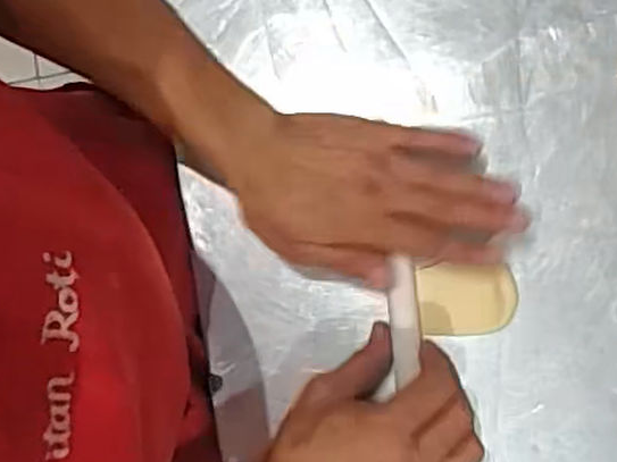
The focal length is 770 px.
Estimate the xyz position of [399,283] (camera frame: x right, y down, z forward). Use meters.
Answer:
(0.063, 0.035, 0.523)

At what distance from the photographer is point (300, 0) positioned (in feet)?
1.893

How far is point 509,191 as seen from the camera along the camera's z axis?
0.500 metres

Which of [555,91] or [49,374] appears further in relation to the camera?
[555,91]

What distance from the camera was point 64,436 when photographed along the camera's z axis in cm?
33.3

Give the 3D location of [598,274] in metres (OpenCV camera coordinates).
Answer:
(0.204, 0.031, 0.522)

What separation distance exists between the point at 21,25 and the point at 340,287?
0.260m

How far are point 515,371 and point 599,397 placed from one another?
2.35 inches

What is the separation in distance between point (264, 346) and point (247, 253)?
6.7cm

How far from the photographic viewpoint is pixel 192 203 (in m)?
0.580

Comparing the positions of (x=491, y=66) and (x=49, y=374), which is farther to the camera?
(x=491, y=66)

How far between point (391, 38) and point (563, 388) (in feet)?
0.920

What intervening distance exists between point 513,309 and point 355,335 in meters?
0.113

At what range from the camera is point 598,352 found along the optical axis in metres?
0.519

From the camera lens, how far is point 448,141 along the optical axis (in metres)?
0.511

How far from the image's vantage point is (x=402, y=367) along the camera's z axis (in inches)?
20.22

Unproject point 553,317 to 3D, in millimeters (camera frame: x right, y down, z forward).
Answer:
(171, 60, 525)

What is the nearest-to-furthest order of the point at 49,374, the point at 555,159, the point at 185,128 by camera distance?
the point at 49,374 < the point at 185,128 < the point at 555,159

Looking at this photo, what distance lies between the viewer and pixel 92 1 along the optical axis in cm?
43.8

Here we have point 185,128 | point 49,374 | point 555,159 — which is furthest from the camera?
point 555,159

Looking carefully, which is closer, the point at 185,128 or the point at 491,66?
the point at 185,128

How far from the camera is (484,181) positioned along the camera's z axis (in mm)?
505

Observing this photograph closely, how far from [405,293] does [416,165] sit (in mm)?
88
